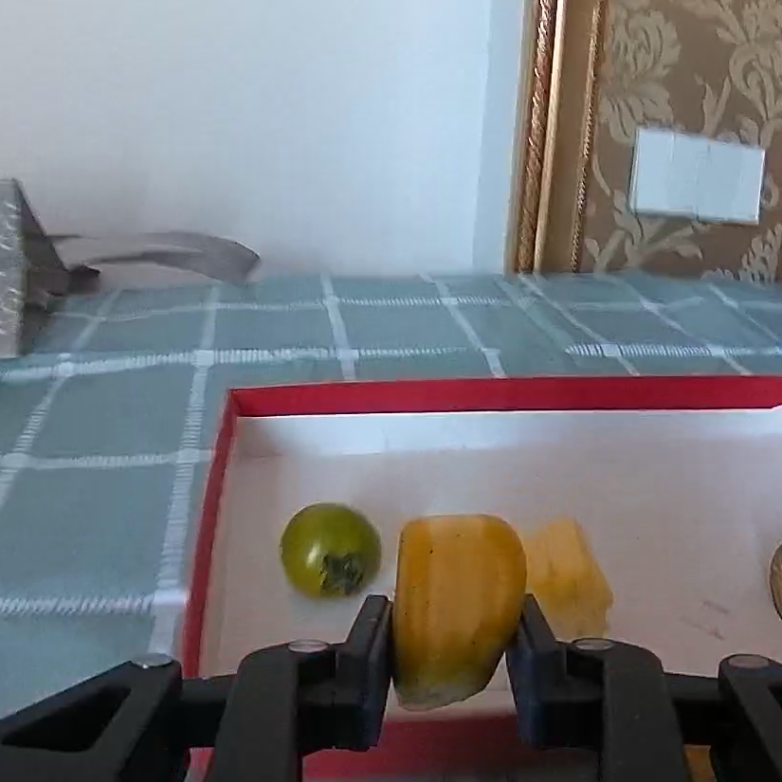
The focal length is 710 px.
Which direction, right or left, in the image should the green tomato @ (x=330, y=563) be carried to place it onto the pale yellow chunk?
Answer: right
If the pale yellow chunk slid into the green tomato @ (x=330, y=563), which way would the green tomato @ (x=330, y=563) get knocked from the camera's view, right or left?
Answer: left
